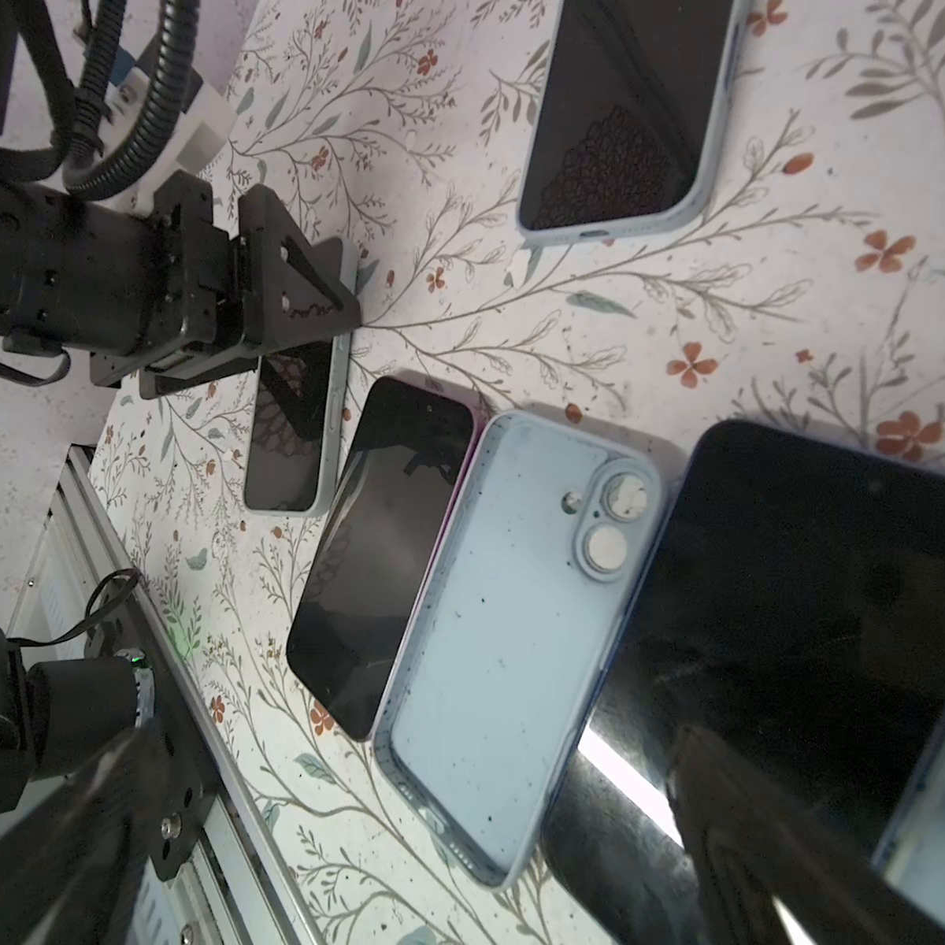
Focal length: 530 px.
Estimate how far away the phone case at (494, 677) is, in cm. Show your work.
Real size ≈ 15.2 cm
Opposite edges: (434, 833), (588, 435)
Apparent size = √((588 - 434)² + (833 - 435)²) = 427 px
Distance = focal length · real size / apparent size = 530 · 15.2 / 427 = 18.9 cm
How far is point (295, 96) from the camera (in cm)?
38.2
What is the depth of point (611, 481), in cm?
18.4
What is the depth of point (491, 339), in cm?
23.1
